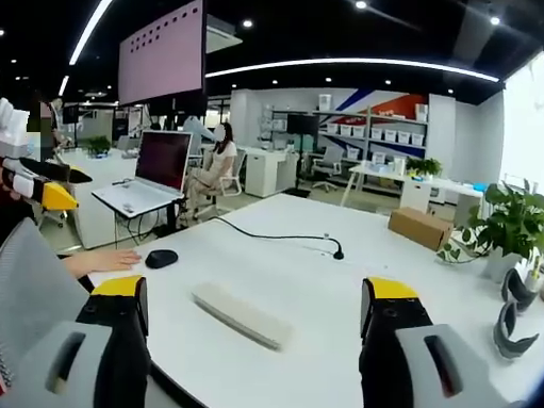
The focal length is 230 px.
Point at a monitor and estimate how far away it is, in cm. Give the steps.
Location: (164, 150)
Opposite edges: (158, 183), (167, 131)
Span in the image = sqrt((167 - 158)**2 + (183 - 131)**2) = 53 px
Physical span ~ 22.1 cm
Depth = focal length * physical span / span in the image = 230 * 22.1 / 53 = 95.9 cm
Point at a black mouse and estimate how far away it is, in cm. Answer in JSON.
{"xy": [159, 259], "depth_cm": 56.7}
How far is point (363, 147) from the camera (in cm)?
533.3
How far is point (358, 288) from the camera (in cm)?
50.8
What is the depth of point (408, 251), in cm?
67.6
